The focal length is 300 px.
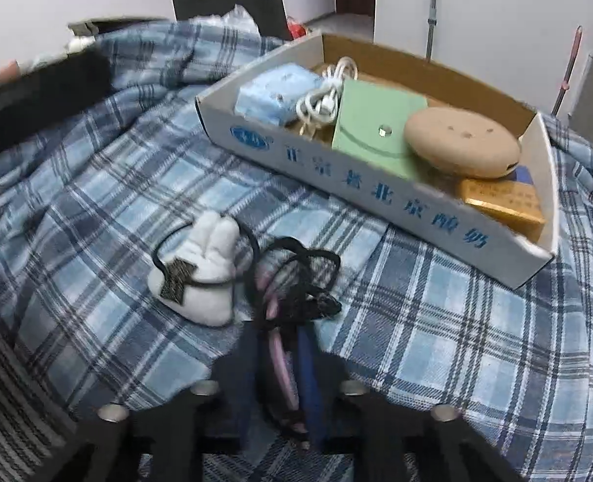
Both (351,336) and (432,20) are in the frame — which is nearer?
(351,336)

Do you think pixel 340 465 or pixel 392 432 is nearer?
pixel 392 432

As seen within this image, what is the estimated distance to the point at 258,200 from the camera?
0.184m

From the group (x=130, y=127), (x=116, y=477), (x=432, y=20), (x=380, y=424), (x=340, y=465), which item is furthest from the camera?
(x=432, y=20)

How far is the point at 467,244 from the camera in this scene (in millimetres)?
143

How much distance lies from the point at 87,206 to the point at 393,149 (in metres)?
0.226

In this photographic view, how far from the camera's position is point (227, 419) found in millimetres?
67

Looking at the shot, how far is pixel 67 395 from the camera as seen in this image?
111 millimetres

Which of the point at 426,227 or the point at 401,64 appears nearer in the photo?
the point at 426,227

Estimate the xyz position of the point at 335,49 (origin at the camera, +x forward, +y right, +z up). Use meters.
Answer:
(0.274, 0.045, 0.206)

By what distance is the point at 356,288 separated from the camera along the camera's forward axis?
0.488ft

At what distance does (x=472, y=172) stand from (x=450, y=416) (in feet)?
0.429

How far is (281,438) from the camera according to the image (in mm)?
107

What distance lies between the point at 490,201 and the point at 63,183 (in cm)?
30.7

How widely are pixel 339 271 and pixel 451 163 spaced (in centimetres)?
8.9

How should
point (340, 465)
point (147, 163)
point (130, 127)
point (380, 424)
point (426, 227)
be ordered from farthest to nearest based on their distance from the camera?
point (130, 127), point (147, 163), point (426, 227), point (340, 465), point (380, 424)

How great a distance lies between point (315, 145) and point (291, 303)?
0.084 meters

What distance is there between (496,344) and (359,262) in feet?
0.296

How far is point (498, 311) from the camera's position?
0.137m

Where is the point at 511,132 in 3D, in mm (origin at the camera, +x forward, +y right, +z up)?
(225, 212, 107)

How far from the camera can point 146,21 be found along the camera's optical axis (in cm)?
37.2

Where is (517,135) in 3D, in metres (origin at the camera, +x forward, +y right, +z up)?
(0.222, 0.219, 0.104)

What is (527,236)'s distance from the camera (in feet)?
0.422
